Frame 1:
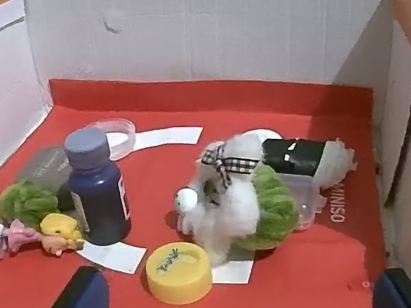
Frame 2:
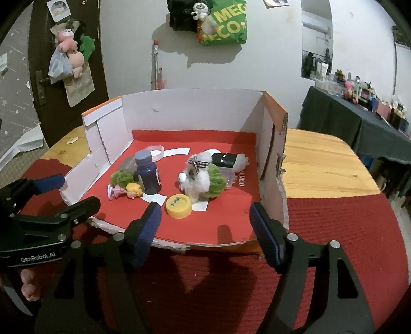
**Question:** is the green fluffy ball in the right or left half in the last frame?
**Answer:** Left

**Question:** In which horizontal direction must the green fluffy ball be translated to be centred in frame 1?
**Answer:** Left

